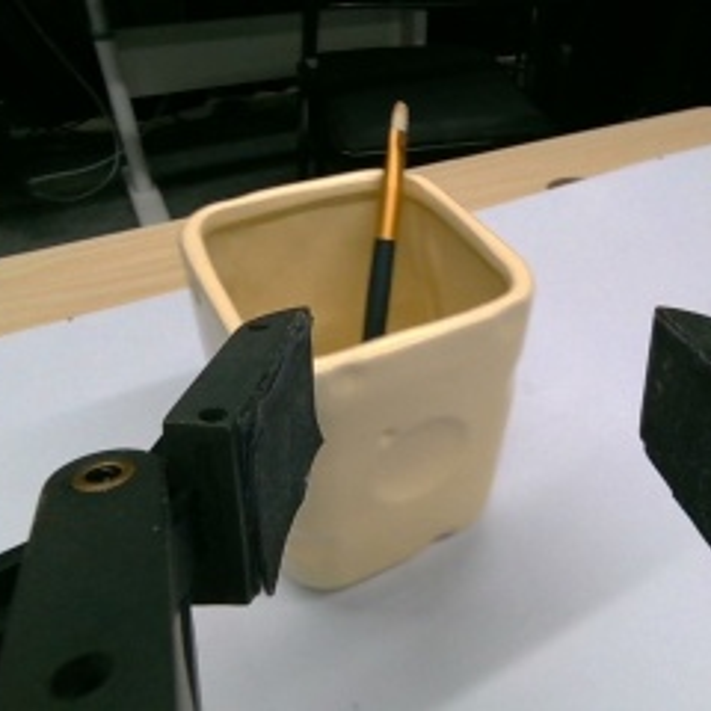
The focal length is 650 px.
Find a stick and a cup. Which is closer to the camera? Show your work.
Stick: pixel (386, 241), depth: about 20.6 cm
Cup: pixel (407, 401), depth: about 16.5 cm
Compare the depths: 16.5 < 20.6
Closer to the camera: cup
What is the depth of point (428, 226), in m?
0.211
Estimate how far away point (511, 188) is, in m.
0.477
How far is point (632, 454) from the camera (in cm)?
27.2
